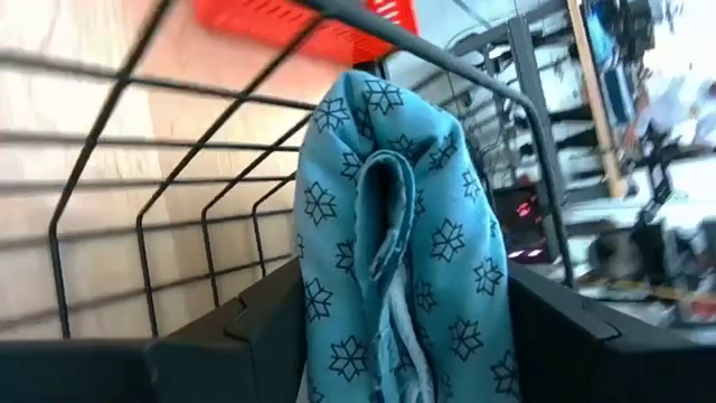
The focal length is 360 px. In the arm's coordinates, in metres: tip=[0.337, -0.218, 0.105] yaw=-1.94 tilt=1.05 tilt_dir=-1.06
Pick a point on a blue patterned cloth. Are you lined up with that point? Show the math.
Blue patterned cloth: at (392, 225)
Going straight down, the gripper lands at: (221, 293)
Error right in the image ≈ -0.026 m (measured parallel to the ground, though from here the point appears right of the landing spot)
Error up in the image ≈ 0.002 m
Image right, in the arm's axes = (cos(yaw), sin(yaw)) = (cos(-1.94), sin(-1.94)) = (-0.361, -0.933)
Image up, in the arm's axes = (-sin(yaw), cos(yaw)) = (0.933, -0.361)
Move = error right · image right + error up · image up = -0.026 · (-0.361, -0.933) + 0.002 · (0.933, -0.361) = (0.011, 0.024) m
Goal = tip + move = (0.337, -0.218) + (0.011, 0.024) = (0.348, -0.194) m
Length of the move = √(0.011² + 0.024²) = 0.026 m
Lined up (within 0.02 m)? 0.026 ≥ 0.02, so no
